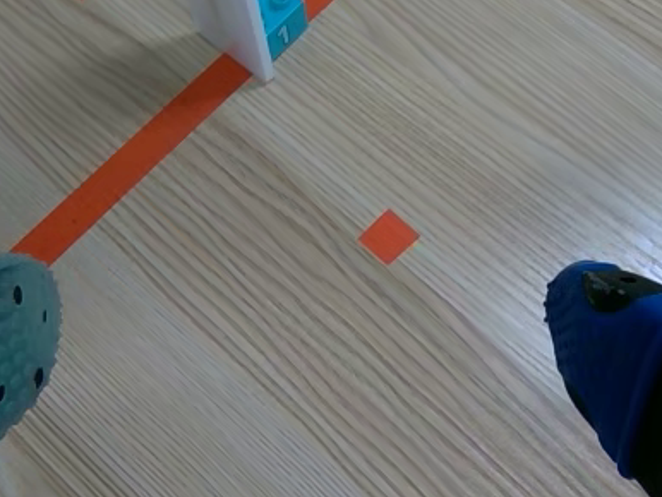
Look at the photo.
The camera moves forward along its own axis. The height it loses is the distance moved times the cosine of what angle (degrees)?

About 19 deg

